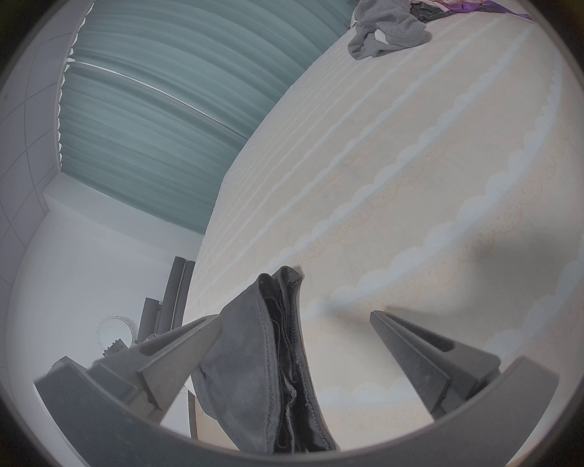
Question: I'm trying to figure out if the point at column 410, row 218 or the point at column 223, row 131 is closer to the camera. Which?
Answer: the point at column 410, row 218

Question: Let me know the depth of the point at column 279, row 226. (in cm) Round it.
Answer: about 24 cm

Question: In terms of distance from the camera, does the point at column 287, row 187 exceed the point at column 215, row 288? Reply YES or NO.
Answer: NO

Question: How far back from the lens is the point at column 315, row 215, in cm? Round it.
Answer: about 19 cm

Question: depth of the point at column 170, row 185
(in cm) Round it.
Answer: about 157 cm

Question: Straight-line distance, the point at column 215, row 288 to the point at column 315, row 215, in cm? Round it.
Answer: about 33 cm

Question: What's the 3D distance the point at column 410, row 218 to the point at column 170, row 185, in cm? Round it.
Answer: about 216 cm

